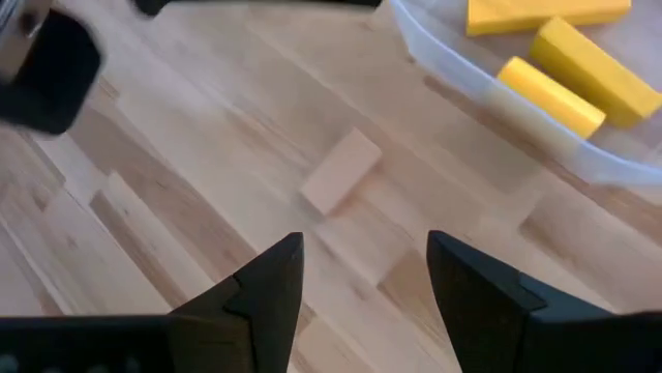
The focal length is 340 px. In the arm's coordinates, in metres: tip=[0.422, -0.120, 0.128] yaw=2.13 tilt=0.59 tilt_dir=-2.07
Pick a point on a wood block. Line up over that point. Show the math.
Wood block: at (355, 155)
Spot straight below the gripper: (411, 241)
Gap right in the picture: about -0.036 m
Gap up in the picture: about 0.060 m
Picture right, in the arm's axes = (cos(yaw), sin(yaw)) = (cos(2.13), sin(2.13)) = (-0.531, 0.848)
Picture up, in the arm's axes = (-sin(yaw), cos(yaw)) = (-0.848, -0.531)
Move = gap right * picture right + gap up * picture up = -0.036 * (-0.531, 0.848) + 0.060 * (-0.848, -0.531) = (-0.032, -0.062) m
Target = tip + move = (0.422, -0.120) + (-0.032, -0.062) = (0.390, -0.182) m
Length of the move = sqrt((-0.032)^2 + (-0.062)^2) = 0.070 m
Lined up to begin with (within 0.02 m)? 0.070 >= 0.02, so no
